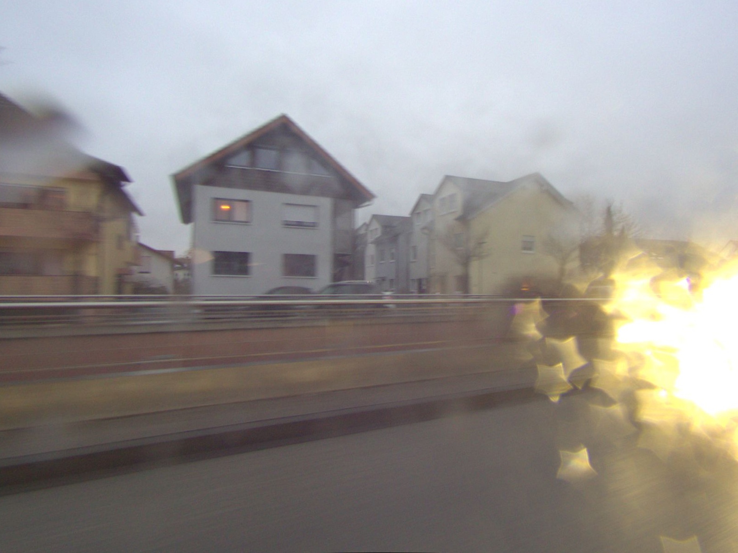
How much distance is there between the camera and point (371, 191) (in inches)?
1051

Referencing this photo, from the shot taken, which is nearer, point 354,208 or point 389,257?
point 354,208

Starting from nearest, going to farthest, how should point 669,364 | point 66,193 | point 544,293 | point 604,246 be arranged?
1. point 669,364
2. point 544,293
3. point 66,193
4. point 604,246

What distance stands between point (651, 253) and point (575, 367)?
22.1 meters

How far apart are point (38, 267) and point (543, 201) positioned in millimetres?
30571

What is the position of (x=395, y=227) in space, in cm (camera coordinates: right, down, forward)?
(252, -432, 4163)

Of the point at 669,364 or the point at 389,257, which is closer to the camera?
the point at 669,364

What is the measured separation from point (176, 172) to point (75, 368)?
1410 cm

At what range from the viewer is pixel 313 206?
26234 millimetres

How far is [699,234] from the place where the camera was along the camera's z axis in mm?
27675

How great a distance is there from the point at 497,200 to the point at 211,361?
23.9 m

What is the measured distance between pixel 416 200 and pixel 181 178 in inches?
821

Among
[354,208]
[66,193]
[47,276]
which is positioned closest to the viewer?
[47,276]

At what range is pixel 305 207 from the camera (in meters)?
26.0

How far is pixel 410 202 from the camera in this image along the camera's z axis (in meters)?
40.1

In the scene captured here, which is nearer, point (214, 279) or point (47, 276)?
point (47, 276)

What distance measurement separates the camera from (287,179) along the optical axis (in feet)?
84.0

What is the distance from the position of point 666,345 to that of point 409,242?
35.7m

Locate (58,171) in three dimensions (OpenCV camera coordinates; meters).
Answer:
(-14.25, -4.65, 21.45)

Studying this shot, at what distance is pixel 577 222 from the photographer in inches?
1345

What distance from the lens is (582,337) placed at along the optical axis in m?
7.76

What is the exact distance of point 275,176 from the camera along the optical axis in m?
25.3

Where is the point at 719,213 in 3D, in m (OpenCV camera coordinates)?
(4.21, -0.73, 5.30)
